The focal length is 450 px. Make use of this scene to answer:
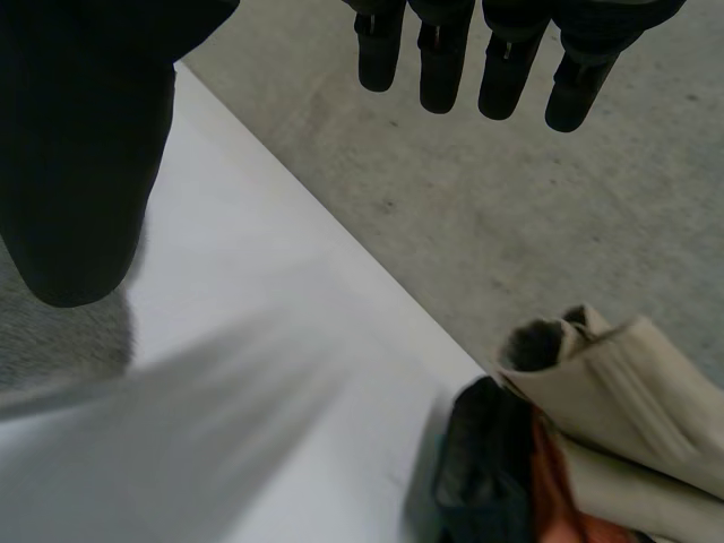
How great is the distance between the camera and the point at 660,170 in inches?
22.69

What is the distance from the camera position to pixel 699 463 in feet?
0.618

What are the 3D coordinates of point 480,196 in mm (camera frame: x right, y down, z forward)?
(177, -104, 647)

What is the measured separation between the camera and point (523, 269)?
2.120 feet

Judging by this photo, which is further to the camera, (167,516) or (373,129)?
(373,129)

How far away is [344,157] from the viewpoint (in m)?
0.696

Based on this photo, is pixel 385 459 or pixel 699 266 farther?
pixel 699 266

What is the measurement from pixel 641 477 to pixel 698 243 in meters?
0.501

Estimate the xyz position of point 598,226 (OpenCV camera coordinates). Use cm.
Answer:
(33.1, -5.6, 60.8)

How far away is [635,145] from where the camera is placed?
0.580 meters

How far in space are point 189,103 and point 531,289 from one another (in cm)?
55.2

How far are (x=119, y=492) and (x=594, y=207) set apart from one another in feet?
2.041

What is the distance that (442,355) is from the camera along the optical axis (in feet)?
1.965

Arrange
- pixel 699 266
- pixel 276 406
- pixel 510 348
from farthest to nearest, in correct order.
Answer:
pixel 699 266
pixel 510 348
pixel 276 406

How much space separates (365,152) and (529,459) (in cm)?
49.9

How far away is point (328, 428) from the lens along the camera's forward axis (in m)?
0.314

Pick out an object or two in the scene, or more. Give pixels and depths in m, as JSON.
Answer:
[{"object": "grey towel", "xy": [57, 339], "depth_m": 0.217}]

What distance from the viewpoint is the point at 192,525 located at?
0.651 feet
